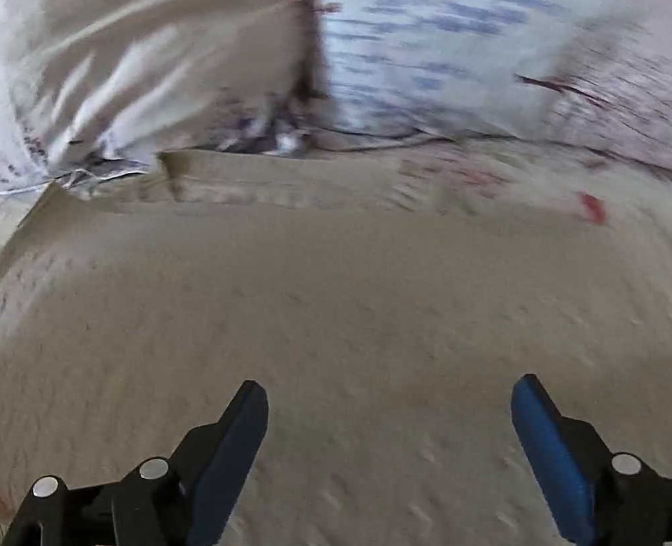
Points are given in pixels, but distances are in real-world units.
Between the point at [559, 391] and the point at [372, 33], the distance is 9.1 inches.
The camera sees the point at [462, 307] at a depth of 7.0 inches.
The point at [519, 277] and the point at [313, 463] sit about 5.0 inches from each other.
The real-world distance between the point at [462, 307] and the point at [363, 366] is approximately 2.1 inches.
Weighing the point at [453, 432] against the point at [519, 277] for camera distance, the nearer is the point at [453, 432].
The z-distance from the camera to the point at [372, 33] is 9.1 inches.
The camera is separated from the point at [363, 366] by 6.5 inches.
